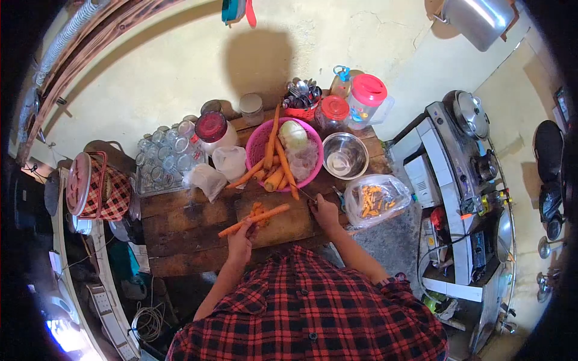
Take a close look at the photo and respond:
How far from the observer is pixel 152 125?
0.64 meters

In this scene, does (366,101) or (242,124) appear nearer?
(366,101)

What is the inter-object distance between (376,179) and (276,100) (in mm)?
493

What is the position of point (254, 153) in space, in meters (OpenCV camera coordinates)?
(-0.135, -0.080, 0.653)

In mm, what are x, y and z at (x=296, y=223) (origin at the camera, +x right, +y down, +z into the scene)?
(11, 160, 614)

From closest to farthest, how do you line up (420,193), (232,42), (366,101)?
(232,42) < (366,101) < (420,193)

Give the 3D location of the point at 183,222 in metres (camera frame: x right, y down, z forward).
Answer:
(-0.419, 0.180, 0.608)

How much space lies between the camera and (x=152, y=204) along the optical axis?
2.114 ft

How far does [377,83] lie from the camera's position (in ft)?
1.80

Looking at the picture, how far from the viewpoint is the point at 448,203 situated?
978 millimetres

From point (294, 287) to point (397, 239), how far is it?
5.055 feet

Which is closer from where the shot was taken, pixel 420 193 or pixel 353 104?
pixel 353 104

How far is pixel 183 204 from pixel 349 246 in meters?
0.61

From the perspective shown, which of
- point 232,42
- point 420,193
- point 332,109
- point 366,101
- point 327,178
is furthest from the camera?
point 420,193

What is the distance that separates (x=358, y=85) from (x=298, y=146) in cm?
29.5

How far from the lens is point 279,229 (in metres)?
0.61

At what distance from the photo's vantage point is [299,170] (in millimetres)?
588

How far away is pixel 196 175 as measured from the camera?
518 mm

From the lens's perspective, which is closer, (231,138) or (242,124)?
(231,138)

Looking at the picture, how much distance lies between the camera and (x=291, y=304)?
0.689 ft

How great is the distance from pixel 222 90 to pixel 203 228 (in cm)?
50.3

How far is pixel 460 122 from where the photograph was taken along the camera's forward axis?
2.738ft

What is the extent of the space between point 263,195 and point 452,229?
1.34 metres
